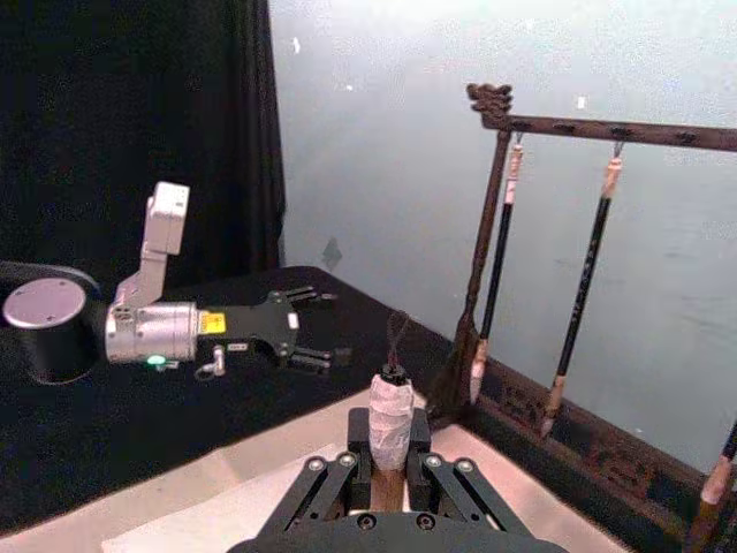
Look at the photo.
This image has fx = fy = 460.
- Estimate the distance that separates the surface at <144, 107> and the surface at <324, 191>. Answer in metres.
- ~0.388 metres.
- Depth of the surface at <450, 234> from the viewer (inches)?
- ~27.2 inches.
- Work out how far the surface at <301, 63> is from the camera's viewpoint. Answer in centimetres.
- ~90.9 centimetres.
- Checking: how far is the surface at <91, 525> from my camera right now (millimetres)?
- ~388 millimetres.
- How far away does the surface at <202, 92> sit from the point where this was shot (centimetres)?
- ~94.2 centimetres.
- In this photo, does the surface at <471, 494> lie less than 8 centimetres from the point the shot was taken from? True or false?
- False.
